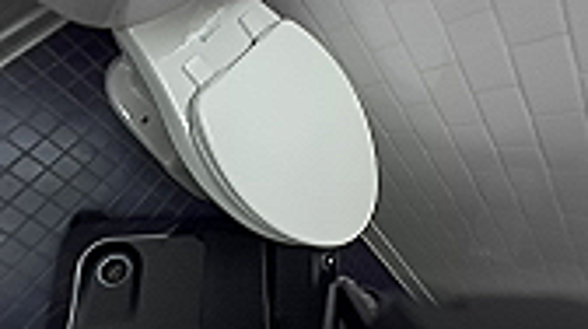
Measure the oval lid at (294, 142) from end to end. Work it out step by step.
Real size ≈ 42.8 cm
Edges: (238, 63), (358, 231)
Size in the image = sqrt((358 - 238)^2 + (231 - 63)^2) = 206 px
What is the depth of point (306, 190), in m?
0.62
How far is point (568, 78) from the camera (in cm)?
49.6
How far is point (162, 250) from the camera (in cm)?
62.7
